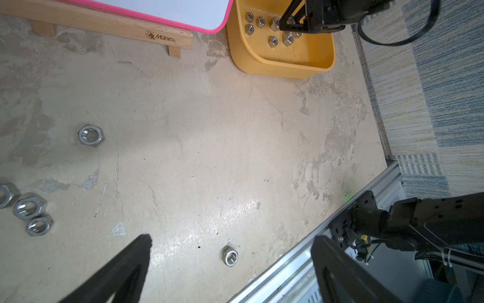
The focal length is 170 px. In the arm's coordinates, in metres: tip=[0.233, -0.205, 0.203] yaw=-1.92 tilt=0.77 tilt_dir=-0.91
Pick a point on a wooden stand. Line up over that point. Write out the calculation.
Wooden stand: at (156, 34)
Where the gripper would land: (178, 201)
Gap right in the image ≈ -0.045 m
Gap up in the image ≈ 0.203 m
Image right, in the arm's axes = (cos(yaw), sin(yaw)) = (cos(-1.92), sin(-1.92)) = (-0.342, -0.940)
Image up, in the arm's axes = (-sin(yaw), cos(yaw)) = (0.940, -0.342)
Move = gap right · image right + gap up · image up = -0.045 · (-0.342, -0.940) + 0.203 · (0.940, -0.342) = (0.206, -0.027) m
Target = tip + move = (0.233, -0.205) + (0.206, -0.027) = (0.439, -0.232) m
Distance to move = √(0.206² + (-0.027)²) = 0.208 m
Lined up to begin with (within 0.02 m)? 0.208 ≥ 0.02, so no
